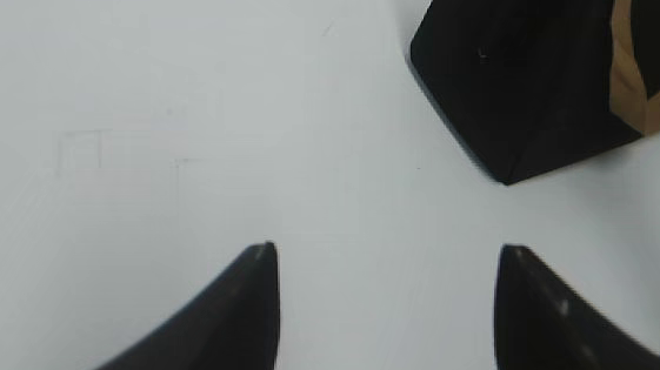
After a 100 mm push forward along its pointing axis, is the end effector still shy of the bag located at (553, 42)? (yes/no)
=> Yes.
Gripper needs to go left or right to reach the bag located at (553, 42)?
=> right
